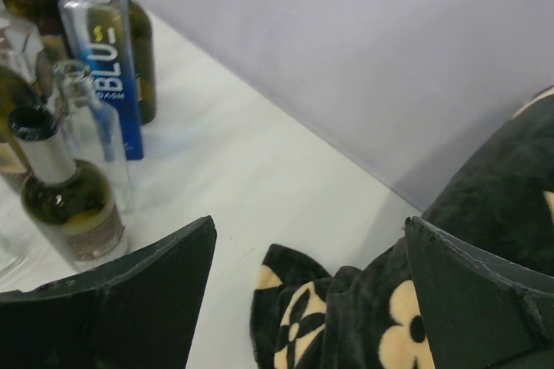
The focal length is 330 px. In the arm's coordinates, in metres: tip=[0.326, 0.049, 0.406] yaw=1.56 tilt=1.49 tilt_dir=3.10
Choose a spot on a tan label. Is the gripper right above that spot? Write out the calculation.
Tan label: pixel (5, 161)
Where the gripper would land: (211, 348)
Error right in the image: about -0.277 m
Error up in the image: about 0.169 m
Image right, in the arm's axes = (cos(yaw), sin(yaw)) = (cos(1.56), sin(1.56)) = (0.011, 1.000)
Image up, in the arm's axes = (-sin(yaw), cos(yaw)) = (-1.000, 0.011)
Move = error right * image right + error up * image up = -0.277 * (0.011, 1.000) + 0.169 * (-1.000, 0.011) = (-0.172, -0.275) m
New position = tip + move = (0.326, 0.049) + (-0.172, -0.275) = (0.154, -0.226) m
Length of the move = sqrt((-0.172)^2 + (-0.275)^2) = 0.324 m
Lined up (within 0.02 m)? 0.324 >= 0.02, so no
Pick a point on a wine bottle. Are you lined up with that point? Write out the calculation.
Wine bottle: pixel (68, 200)
Where the gripper would land: (211, 348)
Error right in the image: about -0.165 m
Error up in the image: about 0.087 m
Image right, in the arm's axes = (cos(yaw), sin(yaw)) = (cos(1.56), sin(1.56)) = (0.011, 1.000)
Image up, in the arm's axes = (-sin(yaw), cos(yaw)) = (-1.000, 0.011)
Move = error right * image right + error up * image up = -0.165 * (0.011, 1.000) + 0.087 * (-1.000, 0.011) = (-0.089, -0.164) m
New position = tip + move = (0.326, 0.049) + (-0.089, -0.164) = (0.237, -0.115) m
Length of the move = sqrt((-0.089)^2 + (-0.164)^2) = 0.187 m
Lined up (within 0.02 m)? 0.187 >= 0.02, so no
